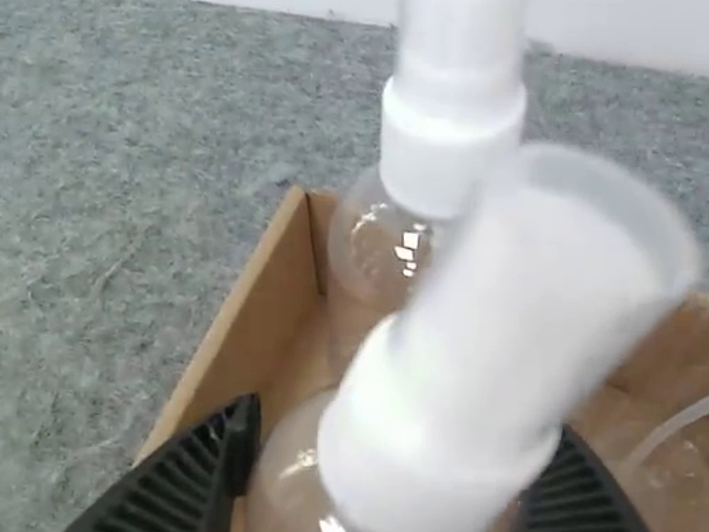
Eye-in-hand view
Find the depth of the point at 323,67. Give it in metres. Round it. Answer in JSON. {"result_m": 0.30}
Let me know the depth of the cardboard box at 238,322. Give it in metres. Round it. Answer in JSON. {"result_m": 0.16}
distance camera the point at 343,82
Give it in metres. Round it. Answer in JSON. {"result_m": 0.30}
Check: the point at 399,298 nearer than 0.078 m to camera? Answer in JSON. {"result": false}
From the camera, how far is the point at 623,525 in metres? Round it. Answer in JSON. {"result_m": 0.09}
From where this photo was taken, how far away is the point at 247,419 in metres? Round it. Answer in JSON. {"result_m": 0.11}
